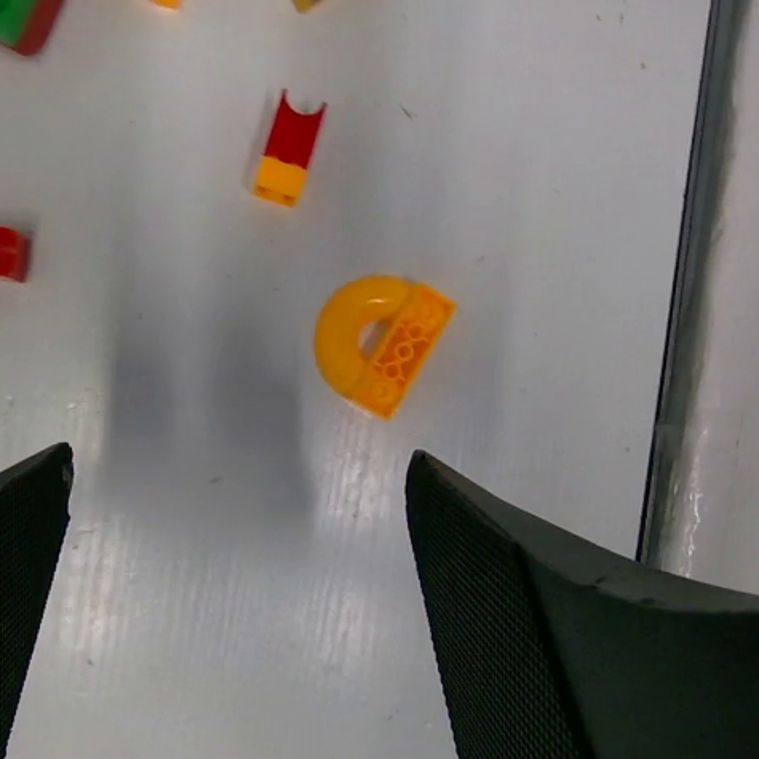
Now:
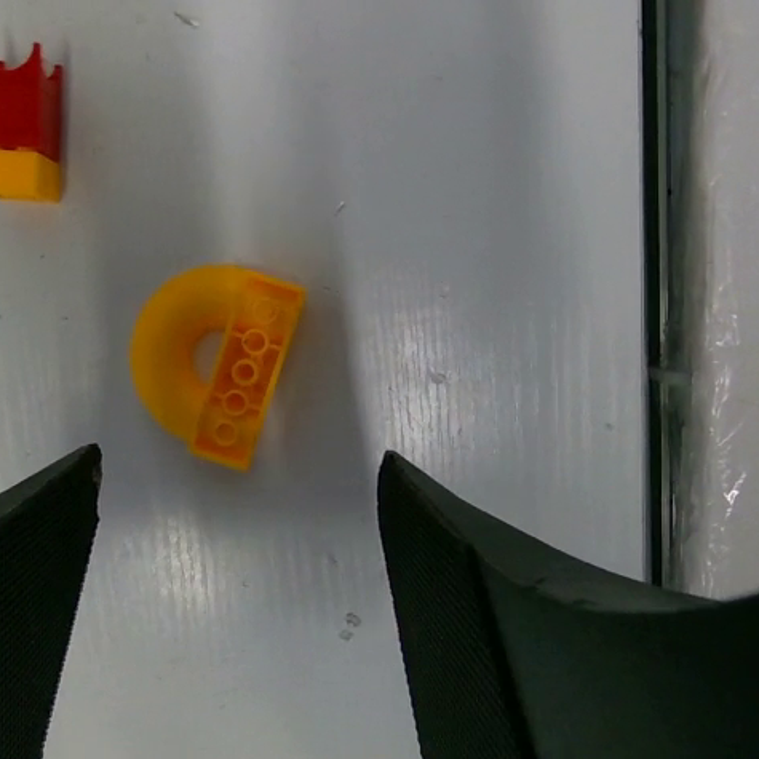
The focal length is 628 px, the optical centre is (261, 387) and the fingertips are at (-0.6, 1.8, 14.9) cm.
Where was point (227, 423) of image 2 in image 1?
[383, 385]
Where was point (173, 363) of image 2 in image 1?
[345, 337]
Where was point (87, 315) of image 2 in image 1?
[291, 290]
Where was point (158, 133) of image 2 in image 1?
[370, 179]
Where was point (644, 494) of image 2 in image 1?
[641, 505]
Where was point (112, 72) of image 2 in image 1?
[352, 133]
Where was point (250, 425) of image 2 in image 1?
[396, 390]
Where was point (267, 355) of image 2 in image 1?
[420, 344]
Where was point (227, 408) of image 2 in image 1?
[385, 374]
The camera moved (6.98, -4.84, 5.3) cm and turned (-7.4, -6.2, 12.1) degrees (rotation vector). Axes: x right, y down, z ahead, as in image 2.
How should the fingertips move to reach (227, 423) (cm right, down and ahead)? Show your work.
In image 1: (383, 385)
Lens distortion: small
With the camera's turn undone = (383, 385) rotated by (7.4, 6.2, -12.1) degrees = (445, 269)
Disparity in x = 445 - 227 = 218 px
Pixels from centre = 445 - 261 = 184 px
Depth = (focal length · move right - pixels from centre · move ahead) / disparity = (628 · 6.98 - 184 · 5.3) / 218 = (4383.44 - 975.2) / 218 = 3408.24 / 218 = 15.6 cm
Right of the camera = (x - centre x) · depth / focal length = (227 - 261) · 15.6 / 628 = -0.8 cm
Down from the camera = (y - centre y) · depth / focal length = (423 - 387) · 15.6 / 628 = 0.9 cm
From the fingertips = (right, down, depth) - fingertips = (-0.8, 0.9, 15.6) - (-0.6, 1.8, 14.9) = (-0.2, -0.9, 0.7) cm
Between the fingers? maybe
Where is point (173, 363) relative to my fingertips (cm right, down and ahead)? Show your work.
In image 1: (345, 337)
Lens distortion: small
With the camera's turn undone = (345, 337) rotated by (7.4, 6.2, -12.1) degrees = (396, 228)
Disparity in x = 396 - 173 = 223 px
Pixels from centre = 396 - 261 = 135 px
Depth = (focal length · move right - pixels from centre · move ahead) / disparity = (628 · 6.98 - 135 · 5.3) / 223 = (4383.44 - 715.5) / 223 = 3667.94 / 223 = 16.4 cm
Right of the camera = (x - centre x) · depth / focal length = (173 - 261) · 16.4 / 628 = -2.3 cm
Down from the camera = (y - centre y) · depth / focal length = (363 - 387) · 16.4 / 628 = -0.6 cm
From the fingertips = (right, down, depth) - fingertips = (-2.3, -0.6, 16.4) - (-0.6, 1.8, 14.9) = (-1.7, -2.4, 1.5) cm
Between the fingers? no
